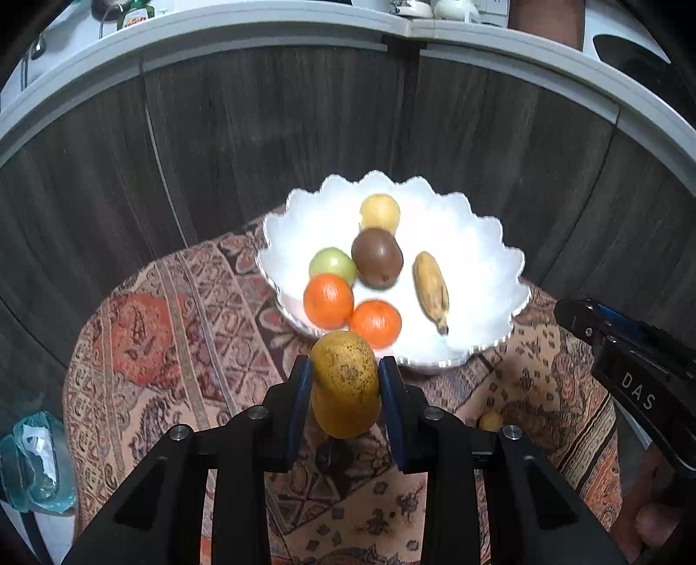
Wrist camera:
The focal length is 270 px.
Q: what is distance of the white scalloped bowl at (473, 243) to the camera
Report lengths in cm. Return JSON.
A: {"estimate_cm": 31.0}
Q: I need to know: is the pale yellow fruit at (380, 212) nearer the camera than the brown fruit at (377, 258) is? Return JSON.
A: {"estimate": false}
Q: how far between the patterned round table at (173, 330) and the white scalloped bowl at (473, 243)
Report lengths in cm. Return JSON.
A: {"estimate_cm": 37.1}
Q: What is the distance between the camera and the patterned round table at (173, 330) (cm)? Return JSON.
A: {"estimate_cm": 24.7}
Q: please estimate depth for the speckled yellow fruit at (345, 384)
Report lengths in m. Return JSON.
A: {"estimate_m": 0.106}
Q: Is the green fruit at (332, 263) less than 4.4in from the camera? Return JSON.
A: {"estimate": false}
